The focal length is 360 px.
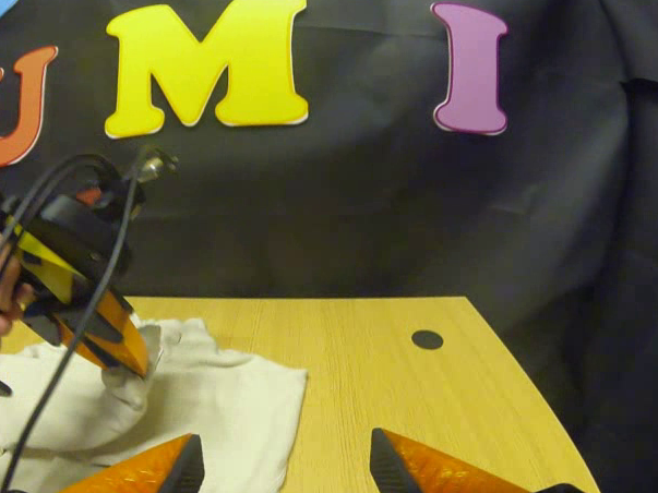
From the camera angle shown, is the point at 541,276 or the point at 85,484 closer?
the point at 85,484

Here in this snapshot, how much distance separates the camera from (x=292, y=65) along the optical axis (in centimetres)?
51.0

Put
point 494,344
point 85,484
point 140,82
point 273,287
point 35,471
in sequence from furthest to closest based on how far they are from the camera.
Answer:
point 273,287 → point 494,344 → point 140,82 → point 35,471 → point 85,484

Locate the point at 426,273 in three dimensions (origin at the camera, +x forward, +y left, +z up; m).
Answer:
(0.698, -0.200, -0.058)

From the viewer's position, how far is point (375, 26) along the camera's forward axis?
494mm

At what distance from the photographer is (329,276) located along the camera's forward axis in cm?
68.0

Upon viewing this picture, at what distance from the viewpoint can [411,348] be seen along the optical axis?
1.816 feet

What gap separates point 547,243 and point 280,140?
611mm

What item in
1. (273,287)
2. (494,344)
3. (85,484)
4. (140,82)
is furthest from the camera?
(273,287)

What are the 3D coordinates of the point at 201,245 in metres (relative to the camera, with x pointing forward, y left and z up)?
(0.623, 0.236, 0.005)

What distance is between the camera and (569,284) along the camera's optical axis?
0.732m

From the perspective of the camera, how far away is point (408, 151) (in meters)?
0.586

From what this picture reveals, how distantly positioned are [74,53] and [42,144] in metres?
0.220

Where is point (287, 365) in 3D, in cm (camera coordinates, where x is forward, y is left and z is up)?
(49.1, 5.9, -20.1)

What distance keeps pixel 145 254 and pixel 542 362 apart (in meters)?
1.072

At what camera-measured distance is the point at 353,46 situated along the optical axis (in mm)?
504

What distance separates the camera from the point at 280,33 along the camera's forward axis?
1.591 feet

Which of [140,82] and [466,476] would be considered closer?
[466,476]

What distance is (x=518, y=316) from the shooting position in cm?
75.8

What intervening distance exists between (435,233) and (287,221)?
0.285m

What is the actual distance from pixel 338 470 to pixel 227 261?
18.19 inches

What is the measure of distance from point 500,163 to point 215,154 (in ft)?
1.708

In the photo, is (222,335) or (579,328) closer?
(222,335)
